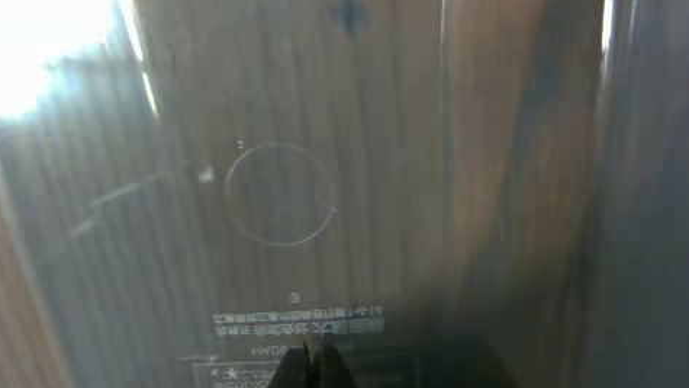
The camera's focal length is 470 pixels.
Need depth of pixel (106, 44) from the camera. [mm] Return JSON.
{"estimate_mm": 80}

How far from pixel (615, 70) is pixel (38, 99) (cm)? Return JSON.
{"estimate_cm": 10}

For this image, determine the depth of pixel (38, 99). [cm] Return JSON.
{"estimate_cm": 8}

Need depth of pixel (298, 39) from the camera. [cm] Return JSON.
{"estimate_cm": 8}

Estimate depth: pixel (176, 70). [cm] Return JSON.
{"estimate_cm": 8}

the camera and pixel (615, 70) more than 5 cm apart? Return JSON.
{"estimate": true}

